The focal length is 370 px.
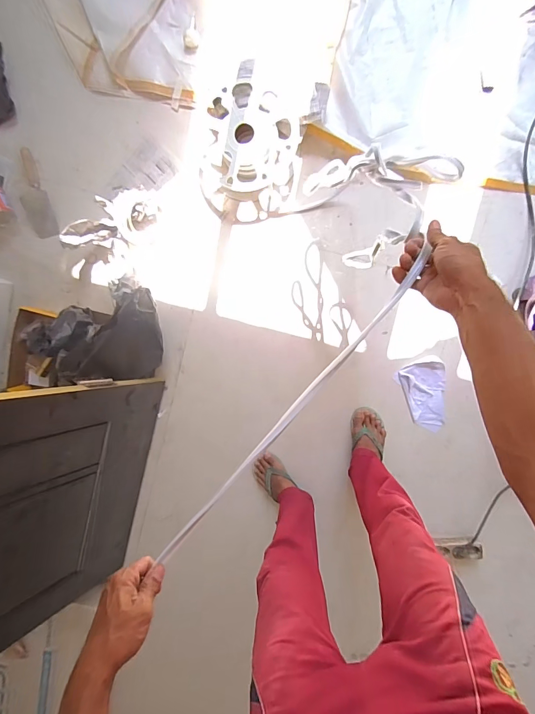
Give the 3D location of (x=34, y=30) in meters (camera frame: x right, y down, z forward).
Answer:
(-0.743, -1.042, 1.175)

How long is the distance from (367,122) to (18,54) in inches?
44.56

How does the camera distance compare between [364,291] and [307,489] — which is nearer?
[364,291]

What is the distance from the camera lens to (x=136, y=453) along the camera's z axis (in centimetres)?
122.6

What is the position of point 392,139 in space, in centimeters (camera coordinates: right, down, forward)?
(37.5, -65.3, 110.4)

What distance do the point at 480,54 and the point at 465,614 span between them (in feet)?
4.538

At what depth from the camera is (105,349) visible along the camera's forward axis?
99.8 centimetres

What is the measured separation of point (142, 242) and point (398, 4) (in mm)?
1027

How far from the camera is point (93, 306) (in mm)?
1265

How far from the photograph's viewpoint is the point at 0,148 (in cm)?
121.0

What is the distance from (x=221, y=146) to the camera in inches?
43.14

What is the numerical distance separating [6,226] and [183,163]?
0.645m

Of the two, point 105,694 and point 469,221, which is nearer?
point 105,694

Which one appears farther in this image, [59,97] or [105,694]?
[59,97]

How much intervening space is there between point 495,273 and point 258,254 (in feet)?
2.363

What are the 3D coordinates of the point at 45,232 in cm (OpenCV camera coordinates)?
(-73.6, -41.2, 122.2)

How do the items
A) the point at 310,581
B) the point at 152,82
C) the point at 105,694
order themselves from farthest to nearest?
the point at 152,82 → the point at 310,581 → the point at 105,694

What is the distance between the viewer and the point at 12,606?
97.9cm

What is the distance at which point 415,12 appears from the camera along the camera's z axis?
106.5cm

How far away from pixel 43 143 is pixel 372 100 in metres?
1.046

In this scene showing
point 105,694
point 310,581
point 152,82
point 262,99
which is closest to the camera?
point 105,694

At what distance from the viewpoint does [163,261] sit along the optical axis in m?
1.194

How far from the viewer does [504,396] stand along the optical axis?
0.370 meters
